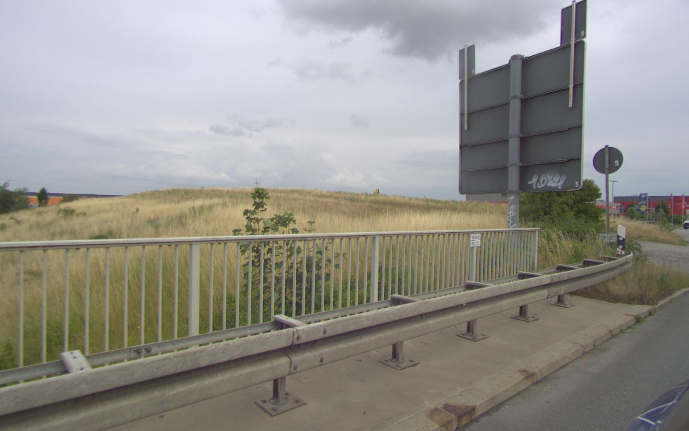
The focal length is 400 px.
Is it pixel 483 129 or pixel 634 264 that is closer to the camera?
pixel 634 264

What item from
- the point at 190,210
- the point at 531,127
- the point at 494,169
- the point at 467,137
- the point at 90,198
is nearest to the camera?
the point at 531,127

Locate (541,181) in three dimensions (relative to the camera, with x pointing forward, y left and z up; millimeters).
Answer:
(10793, -5128, 854)

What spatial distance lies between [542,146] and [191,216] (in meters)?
22.3

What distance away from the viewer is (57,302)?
13.7m

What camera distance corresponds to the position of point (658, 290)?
719cm

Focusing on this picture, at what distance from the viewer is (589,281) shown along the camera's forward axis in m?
6.14

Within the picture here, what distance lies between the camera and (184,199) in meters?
44.2

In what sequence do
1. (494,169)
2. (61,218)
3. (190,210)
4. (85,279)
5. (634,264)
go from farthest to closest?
1. (61,218)
2. (190,210)
3. (85,279)
4. (494,169)
5. (634,264)

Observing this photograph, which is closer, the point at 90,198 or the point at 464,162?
the point at 464,162

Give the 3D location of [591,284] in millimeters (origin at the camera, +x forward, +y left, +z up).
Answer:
(6353, -3765, -1010)

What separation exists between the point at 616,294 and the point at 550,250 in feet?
9.80

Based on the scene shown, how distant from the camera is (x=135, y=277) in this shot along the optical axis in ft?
49.0

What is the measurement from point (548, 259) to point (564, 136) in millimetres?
3364

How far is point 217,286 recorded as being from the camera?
36.9 ft

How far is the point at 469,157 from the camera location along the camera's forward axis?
12705mm

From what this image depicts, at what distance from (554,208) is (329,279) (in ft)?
36.7

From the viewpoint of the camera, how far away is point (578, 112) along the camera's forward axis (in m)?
9.99

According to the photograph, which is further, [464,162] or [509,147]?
[464,162]

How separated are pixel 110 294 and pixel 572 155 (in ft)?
47.5

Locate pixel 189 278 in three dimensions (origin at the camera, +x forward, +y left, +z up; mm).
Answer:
(13236, 5182, -2017)

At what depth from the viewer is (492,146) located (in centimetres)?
1205

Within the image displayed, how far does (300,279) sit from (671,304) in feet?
24.4
